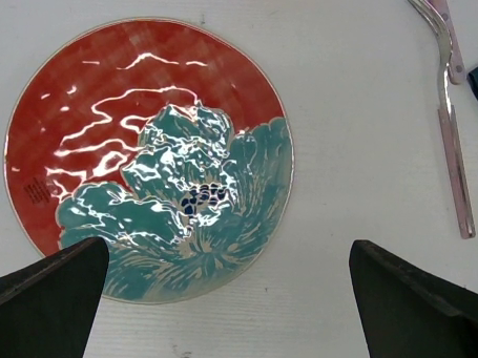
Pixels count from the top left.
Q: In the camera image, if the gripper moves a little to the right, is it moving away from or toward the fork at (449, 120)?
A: toward
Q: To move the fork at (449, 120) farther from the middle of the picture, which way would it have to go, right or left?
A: right
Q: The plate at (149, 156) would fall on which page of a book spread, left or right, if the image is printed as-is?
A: left
